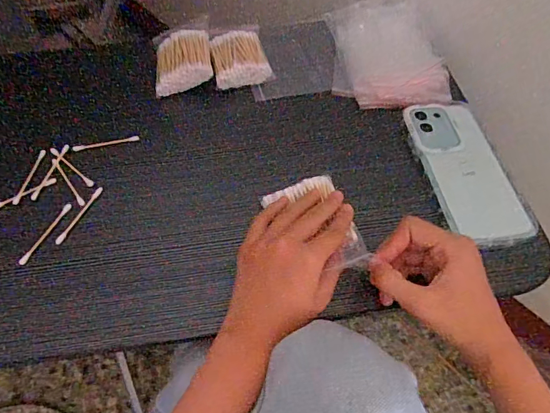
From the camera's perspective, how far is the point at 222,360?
0.297 m

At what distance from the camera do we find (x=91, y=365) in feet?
2.494

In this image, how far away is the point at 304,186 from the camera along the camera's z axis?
0.387m

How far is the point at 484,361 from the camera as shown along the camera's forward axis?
30.2 cm

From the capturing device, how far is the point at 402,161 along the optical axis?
446 mm

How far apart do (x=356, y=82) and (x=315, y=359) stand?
32.0cm

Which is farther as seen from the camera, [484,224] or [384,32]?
[384,32]

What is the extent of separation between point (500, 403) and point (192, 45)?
0.441m

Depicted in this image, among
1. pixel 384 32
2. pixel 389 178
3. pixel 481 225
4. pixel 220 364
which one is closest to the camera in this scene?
pixel 220 364

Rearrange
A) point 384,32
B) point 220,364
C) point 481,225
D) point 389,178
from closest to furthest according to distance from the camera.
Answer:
point 220,364 < point 481,225 < point 389,178 < point 384,32

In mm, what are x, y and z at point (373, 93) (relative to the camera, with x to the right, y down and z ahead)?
(105, -123, 461)

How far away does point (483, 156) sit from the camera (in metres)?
0.425

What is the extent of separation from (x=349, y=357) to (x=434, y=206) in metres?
0.193

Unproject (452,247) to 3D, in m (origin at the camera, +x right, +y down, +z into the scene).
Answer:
(0.131, 0.030, 0.317)

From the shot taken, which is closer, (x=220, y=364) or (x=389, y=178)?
(x=220, y=364)

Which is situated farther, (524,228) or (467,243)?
(524,228)

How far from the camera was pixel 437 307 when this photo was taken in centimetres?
30.7

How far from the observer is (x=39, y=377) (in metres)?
0.736

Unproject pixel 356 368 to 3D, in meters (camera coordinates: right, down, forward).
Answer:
(0.050, 0.102, 0.261)

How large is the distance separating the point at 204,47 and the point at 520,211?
0.364 m

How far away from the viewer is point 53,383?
0.736m

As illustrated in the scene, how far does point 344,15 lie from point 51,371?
785mm

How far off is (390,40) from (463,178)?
0.197 meters
